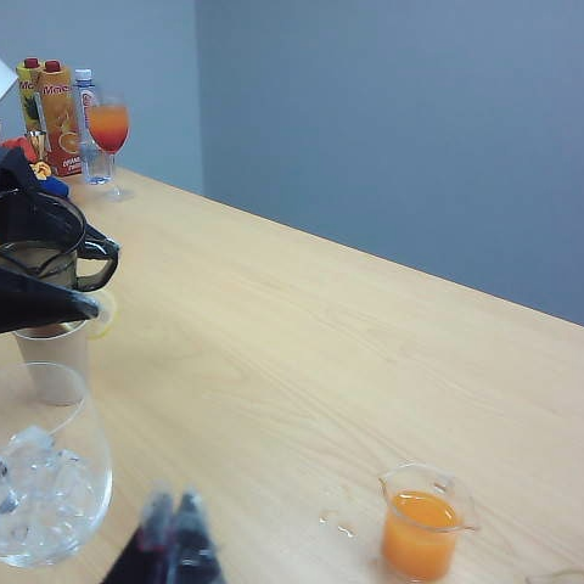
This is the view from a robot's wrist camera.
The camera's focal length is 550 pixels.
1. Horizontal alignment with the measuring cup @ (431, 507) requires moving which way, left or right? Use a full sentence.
In this image, the measuring cup @ (431, 507) sits on the gripper's right.
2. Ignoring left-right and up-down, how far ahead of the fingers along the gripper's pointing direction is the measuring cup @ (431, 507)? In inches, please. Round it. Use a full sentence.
The forward offset of the measuring cup @ (431, 507) from the gripper's fingertips along the gripper's pointing direction is 8 inches.
